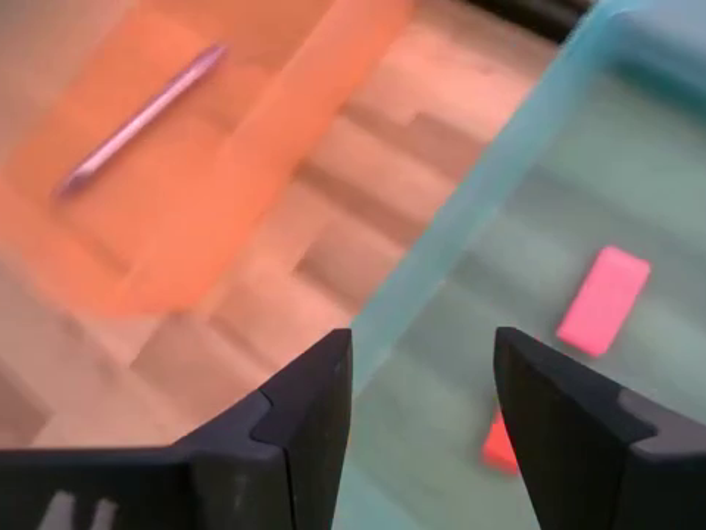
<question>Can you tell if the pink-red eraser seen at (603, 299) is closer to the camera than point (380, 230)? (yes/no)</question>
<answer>yes</answer>
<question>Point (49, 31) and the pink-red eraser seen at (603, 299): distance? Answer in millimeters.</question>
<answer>383 millimeters</answer>
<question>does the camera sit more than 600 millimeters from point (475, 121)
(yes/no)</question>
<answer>no</answer>
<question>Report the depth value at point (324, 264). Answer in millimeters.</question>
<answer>255 millimeters</answer>
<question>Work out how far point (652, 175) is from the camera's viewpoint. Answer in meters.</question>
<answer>0.228 meters</answer>
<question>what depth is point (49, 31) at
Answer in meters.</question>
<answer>0.332 meters</answer>
